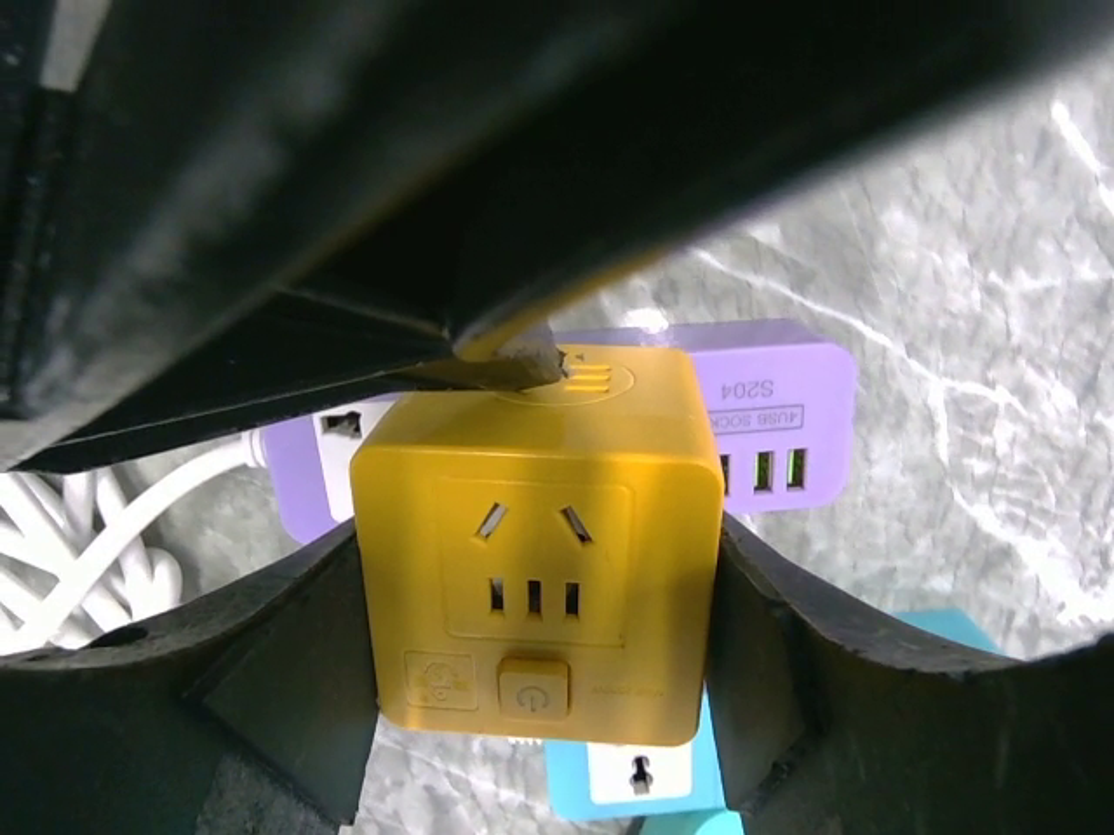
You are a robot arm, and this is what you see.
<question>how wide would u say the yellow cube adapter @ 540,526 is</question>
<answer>0.06 metres</answer>
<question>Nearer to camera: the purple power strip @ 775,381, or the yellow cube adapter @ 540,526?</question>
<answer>the yellow cube adapter</answer>
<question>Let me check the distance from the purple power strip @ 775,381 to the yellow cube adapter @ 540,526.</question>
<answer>0.10 metres</answer>
